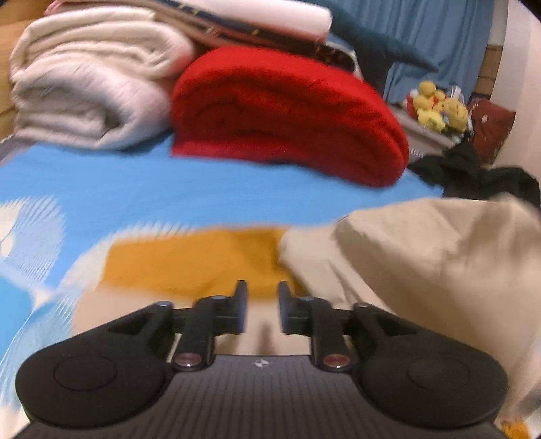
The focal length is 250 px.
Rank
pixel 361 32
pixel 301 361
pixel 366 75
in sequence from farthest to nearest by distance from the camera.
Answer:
pixel 366 75
pixel 361 32
pixel 301 361

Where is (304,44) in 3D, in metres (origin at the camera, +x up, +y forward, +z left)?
(0.415, 0.466, -0.092)

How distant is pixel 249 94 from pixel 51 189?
16.59 inches

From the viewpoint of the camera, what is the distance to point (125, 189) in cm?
39.0

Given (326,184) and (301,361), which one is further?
(326,184)

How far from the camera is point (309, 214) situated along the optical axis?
17.23 inches

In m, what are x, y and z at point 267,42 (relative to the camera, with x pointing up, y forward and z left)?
(0.418, 0.465, -0.007)

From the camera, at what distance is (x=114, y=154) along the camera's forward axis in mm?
470

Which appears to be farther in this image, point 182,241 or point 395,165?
point 395,165

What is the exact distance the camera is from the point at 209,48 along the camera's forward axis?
488 millimetres

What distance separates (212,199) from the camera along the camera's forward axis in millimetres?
418

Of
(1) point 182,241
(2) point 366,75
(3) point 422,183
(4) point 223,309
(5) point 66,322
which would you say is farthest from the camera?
(3) point 422,183

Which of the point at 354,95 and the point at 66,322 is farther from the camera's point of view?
the point at 354,95

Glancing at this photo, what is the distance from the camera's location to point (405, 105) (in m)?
1.33

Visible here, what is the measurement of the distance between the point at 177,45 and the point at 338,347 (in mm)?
599

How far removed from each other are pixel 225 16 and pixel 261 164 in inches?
14.70

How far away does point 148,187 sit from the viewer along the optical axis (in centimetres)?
40.8

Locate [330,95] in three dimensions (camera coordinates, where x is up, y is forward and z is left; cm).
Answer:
(24.6, 42.2, -12.6)

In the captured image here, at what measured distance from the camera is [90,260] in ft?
0.87

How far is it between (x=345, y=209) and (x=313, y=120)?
0.620ft

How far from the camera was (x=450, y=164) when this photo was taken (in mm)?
759

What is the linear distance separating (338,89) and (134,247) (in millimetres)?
435

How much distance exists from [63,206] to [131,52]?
369 millimetres
